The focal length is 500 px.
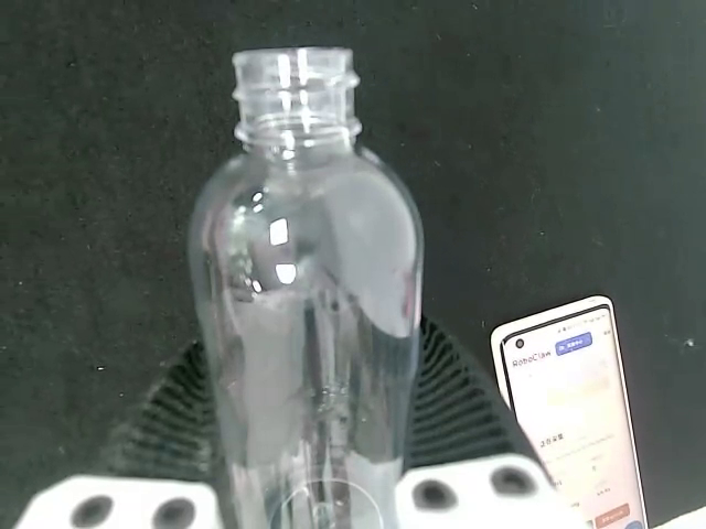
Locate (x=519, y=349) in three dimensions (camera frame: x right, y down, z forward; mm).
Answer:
(89, 46, 258)

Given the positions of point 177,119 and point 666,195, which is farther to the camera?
point 666,195

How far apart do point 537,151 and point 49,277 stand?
232 millimetres

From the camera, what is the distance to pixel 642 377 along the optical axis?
28.0 cm

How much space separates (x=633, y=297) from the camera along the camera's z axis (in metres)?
0.28

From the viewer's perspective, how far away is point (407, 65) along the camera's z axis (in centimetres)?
23.6

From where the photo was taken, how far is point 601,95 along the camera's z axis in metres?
0.26

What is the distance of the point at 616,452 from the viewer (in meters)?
0.28

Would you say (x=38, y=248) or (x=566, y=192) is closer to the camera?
(x=38, y=248)

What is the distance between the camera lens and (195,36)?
21.3cm

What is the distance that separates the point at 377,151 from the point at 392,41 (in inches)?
2.02

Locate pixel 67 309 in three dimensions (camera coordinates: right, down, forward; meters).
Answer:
(-0.115, 0.020, 0.207)

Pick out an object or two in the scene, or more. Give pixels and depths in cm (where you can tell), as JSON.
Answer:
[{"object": "clear bottle", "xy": [303, 265]}, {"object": "phone", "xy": [574, 408], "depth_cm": 26.9}]

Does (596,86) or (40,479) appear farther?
(596,86)

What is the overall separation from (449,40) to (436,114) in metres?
0.04

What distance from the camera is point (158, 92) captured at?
211 mm

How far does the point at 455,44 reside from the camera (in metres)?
0.24

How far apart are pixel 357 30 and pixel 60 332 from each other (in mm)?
184
